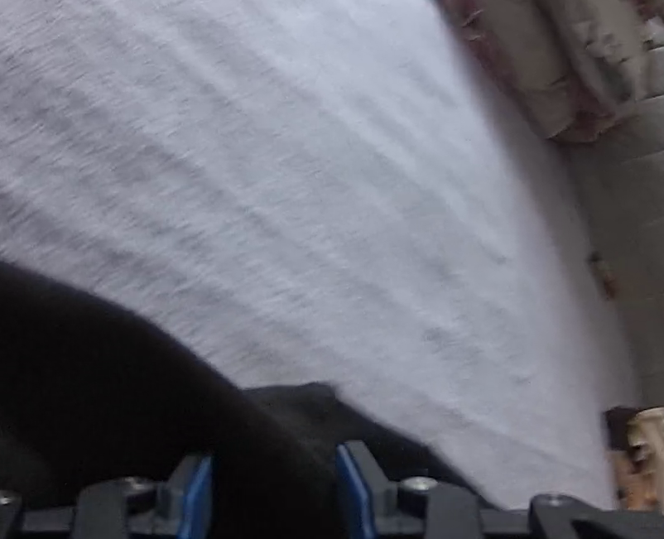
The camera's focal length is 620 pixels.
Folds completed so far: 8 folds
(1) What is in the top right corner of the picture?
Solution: A bunched-up piece of cream and pinkish fabric.
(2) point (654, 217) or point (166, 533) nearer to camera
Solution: Point (166, 533).
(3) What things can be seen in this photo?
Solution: A pale sheet-like fabric, some dark cloth, a bunched patterned fabric, a tiled floor with a few small items, and parts of the gripper.
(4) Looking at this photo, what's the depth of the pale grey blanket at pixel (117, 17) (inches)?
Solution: 9.7 inches.
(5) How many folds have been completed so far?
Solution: 8 folds
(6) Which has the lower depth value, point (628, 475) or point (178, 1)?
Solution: Point (178, 1).
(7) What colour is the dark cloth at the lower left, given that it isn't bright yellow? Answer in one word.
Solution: Black
